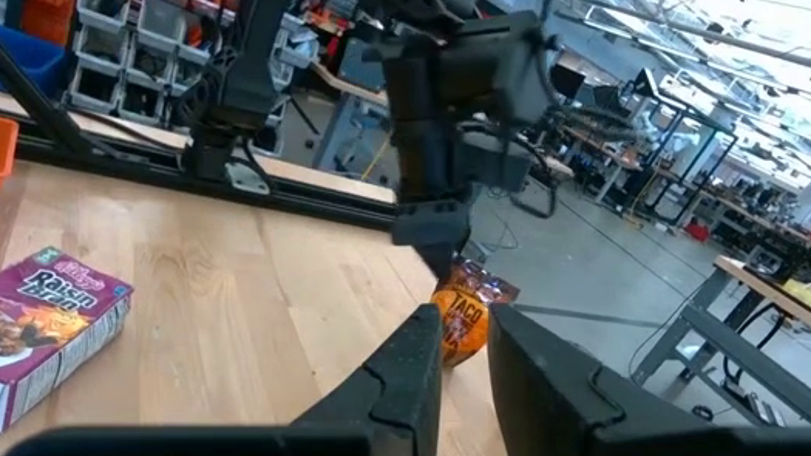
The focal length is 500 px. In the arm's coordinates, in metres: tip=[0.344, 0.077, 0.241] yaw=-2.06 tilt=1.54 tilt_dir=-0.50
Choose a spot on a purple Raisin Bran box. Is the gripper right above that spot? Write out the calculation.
Purple Raisin Bran box: pixel (11, 334)
Where the gripper would land: below the image
Offset right in the image ≈ -0.190 m
Offset up in the image ≈ 0.153 m
Image right, in the arm's axes = (cos(yaw), sin(yaw)) = (cos(-2.06), sin(-2.06)) = (-0.470, -0.883)
Image up, in the arm's axes = (-sin(yaw), cos(yaw)) = (0.883, -0.470)
Move = offset right × image right + offset up × image up = -0.190 × (-0.470, -0.883) + 0.153 × (0.883, -0.470) = (0.224, 0.096) m
New position = tip + move = (0.344, 0.077) + (0.224, 0.096) = (0.568, 0.173) m
Length of the move = √(0.224² + 0.096²) = 0.244 m
Lined up (within 0.02 m)? 0.244 ≥ 0.02, so no
